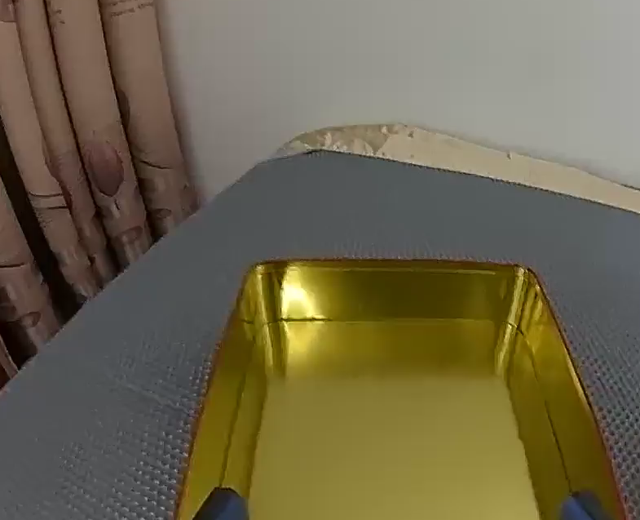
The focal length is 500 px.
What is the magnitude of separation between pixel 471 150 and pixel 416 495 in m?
0.444

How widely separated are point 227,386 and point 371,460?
91 mm

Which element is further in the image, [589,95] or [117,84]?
[117,84]

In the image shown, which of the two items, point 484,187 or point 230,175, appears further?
point 230,175

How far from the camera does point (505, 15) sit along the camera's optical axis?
1.611 feet

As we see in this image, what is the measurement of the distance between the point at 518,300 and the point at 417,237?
14.6 centimetres

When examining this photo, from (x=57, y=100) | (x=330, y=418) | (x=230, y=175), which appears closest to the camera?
(x=330, y=418)

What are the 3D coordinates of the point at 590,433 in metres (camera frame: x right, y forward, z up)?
(0.130, 0.206, -0.081)

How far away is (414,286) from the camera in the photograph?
330 millimetres

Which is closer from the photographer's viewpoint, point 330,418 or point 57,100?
point 330,418

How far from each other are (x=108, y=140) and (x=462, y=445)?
2.200ft

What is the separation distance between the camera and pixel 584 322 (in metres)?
0.336

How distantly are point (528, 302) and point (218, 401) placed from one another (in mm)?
200

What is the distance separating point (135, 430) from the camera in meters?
0.298

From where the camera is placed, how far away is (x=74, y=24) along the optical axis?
0.617 metres

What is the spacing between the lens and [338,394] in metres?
0.302

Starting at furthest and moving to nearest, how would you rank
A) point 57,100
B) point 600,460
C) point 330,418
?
point 57,100, point 330,418, point 600,460

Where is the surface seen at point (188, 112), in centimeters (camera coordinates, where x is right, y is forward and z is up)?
(-22.6, 81.0, 25.3)

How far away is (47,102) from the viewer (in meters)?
0.626

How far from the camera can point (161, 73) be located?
2.440 feet

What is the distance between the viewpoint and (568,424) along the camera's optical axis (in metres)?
0.230

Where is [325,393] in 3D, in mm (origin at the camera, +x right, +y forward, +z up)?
(3, 303, -82)

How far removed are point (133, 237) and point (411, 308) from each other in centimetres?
57.8
